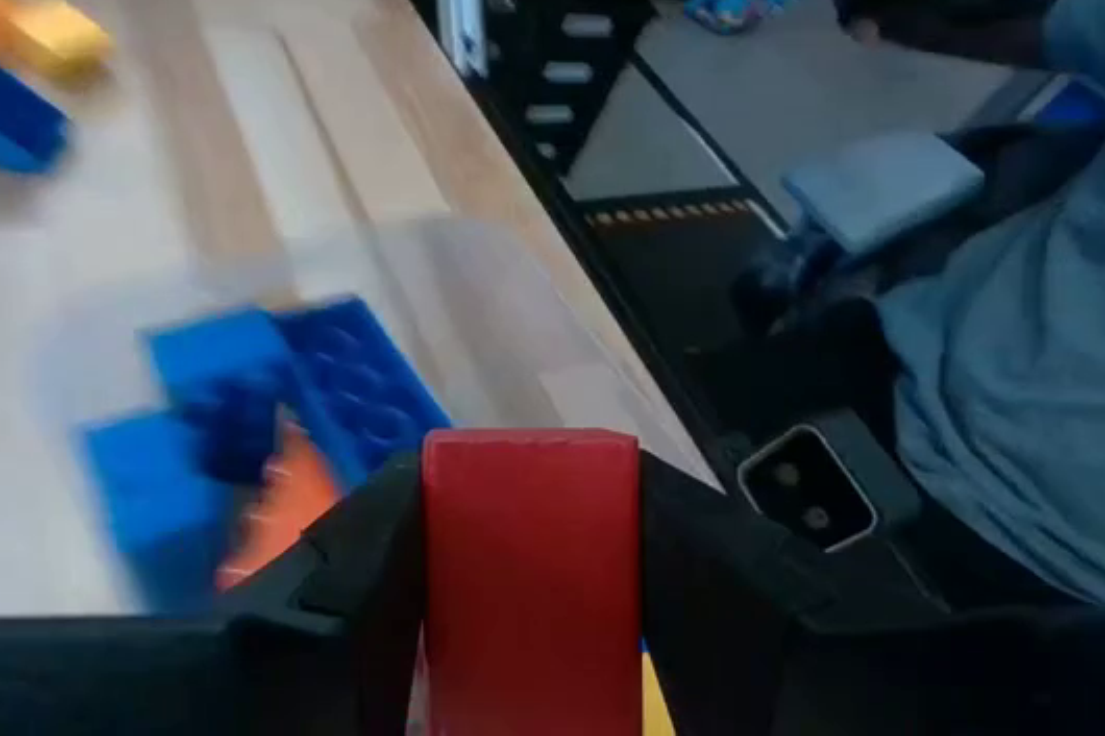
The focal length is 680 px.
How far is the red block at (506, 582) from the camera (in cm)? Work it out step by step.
Real size ≈ 2.8 cm
Edges: (427, 584), (636, 581)
Size in pixels = √((636 − 427)² + (584 − 581)²) = 209 px
Depth = focal length × real size ÷ size in pixels = 680 × 2.8 ÷ 209 = 9.1 cm
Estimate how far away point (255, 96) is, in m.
0.343
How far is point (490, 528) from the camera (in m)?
0.090
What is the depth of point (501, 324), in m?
0.301
